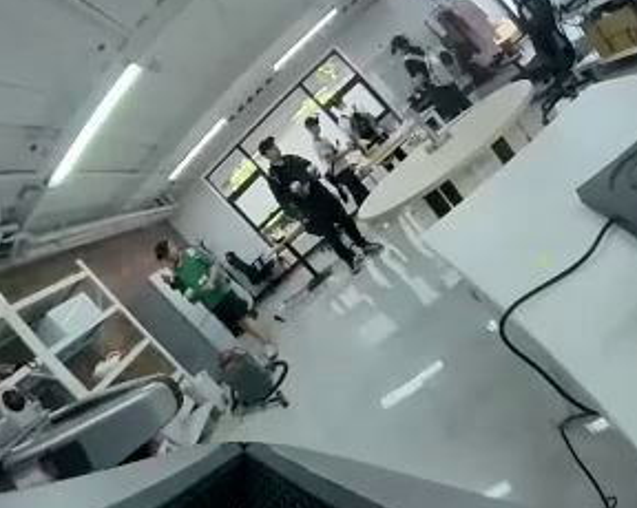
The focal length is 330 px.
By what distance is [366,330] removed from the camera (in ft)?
8.18

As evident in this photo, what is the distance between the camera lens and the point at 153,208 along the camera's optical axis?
15.624 ft

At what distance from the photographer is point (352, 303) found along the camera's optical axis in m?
3.10

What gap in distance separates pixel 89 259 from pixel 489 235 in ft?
14.23

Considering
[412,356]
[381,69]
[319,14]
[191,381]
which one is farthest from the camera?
[381,69]

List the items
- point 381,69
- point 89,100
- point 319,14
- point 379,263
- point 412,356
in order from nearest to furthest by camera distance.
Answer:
point 412,356 < point 89,100 < point 379,263 < point 319,14 < point 381,69

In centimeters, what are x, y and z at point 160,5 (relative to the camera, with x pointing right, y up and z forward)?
(-112.4, 197.0, 208.3)

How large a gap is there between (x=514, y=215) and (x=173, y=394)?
60.2cm

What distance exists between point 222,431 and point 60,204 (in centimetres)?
299.4

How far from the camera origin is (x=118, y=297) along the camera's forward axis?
11.639 ft

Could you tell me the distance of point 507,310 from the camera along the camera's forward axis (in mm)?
393

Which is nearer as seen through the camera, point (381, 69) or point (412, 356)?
point (412, 356)

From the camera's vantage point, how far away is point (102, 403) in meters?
0.17

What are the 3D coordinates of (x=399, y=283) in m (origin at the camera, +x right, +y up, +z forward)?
(0.669, -0.242, 2.787)

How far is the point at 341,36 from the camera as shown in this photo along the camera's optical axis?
5.10m

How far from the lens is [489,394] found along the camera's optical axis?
1.25 meters

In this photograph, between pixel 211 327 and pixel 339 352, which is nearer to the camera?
pixel 339 352

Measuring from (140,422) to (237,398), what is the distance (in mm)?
2947

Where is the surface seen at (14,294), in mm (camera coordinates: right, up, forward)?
(-2782, -351, 2285)

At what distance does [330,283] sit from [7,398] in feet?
12.97

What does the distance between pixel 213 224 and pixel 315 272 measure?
1927 mm

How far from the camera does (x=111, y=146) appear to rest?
3114mm

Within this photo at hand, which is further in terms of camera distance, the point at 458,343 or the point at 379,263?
the point at 379,263
